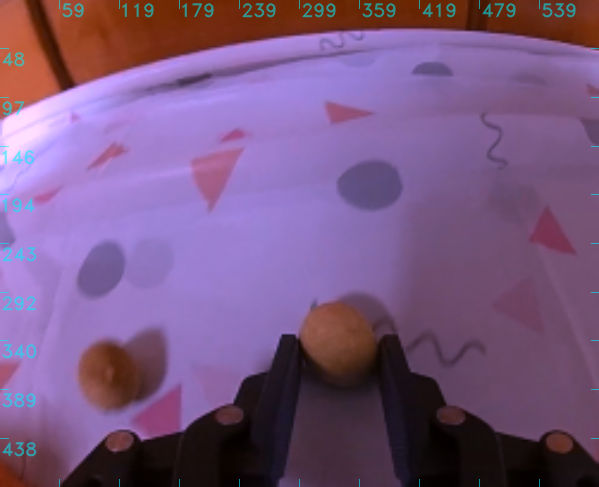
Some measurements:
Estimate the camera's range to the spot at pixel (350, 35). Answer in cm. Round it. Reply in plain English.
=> The spot at pixel (350, 35) sits about 25 cm away.
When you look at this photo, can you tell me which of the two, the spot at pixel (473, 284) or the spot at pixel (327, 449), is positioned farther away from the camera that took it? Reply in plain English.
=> That would be the spot at pixel (473, 284).
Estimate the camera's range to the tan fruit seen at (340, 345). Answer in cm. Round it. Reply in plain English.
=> 11 cm or so.
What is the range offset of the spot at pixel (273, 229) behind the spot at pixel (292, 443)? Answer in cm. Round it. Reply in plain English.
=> My estimate is 6 cm.
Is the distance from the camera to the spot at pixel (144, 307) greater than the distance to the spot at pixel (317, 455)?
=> Yes
